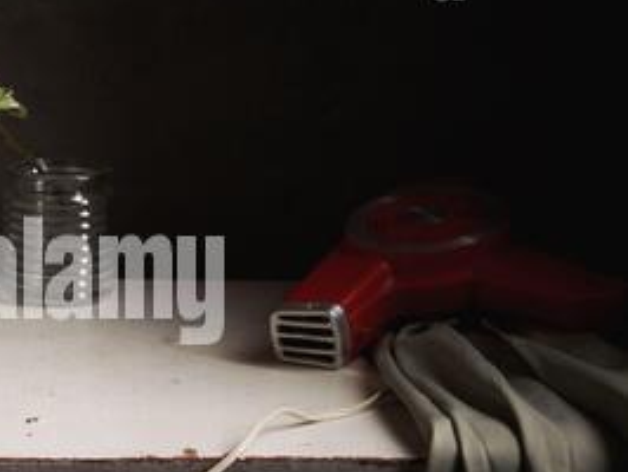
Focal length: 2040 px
1. The glass jar is how far from the camera? In metres, please. Number only.
1.39
2. Is the distance from the camera to the white wooden table smaller than the distance from the camera to the jar rim?
yes
3. Tell me how far it is between the white wooden table located at (8, 423) and the glass jar located at (50, 220). In metres, please. Number only.
0.24
4. What depth does the camera see the spot at pixel (293, 178) at? In metres, please. Number only.
1.53
